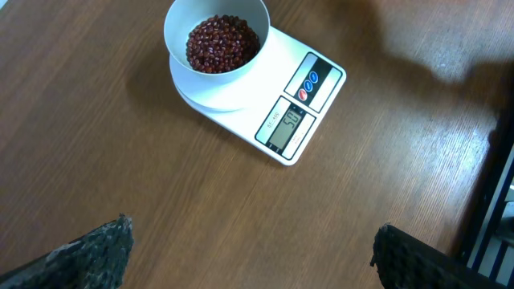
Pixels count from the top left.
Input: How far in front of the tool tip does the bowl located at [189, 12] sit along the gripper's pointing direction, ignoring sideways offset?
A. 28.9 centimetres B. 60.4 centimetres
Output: A
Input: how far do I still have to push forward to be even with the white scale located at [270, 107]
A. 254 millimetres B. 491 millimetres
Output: A
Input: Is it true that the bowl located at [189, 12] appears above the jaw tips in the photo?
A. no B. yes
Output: B
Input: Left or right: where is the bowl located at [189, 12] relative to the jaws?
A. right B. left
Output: B
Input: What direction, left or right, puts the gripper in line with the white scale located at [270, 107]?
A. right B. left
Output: A
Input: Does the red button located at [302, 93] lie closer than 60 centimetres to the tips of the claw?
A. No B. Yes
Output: B
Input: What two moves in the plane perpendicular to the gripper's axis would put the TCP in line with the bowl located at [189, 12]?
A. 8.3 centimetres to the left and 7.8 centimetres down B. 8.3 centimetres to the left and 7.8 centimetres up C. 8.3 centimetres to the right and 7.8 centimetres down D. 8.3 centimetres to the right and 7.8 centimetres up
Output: B
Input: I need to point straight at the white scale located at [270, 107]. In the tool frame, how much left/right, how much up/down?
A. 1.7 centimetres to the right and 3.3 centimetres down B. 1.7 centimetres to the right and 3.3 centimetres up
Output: A
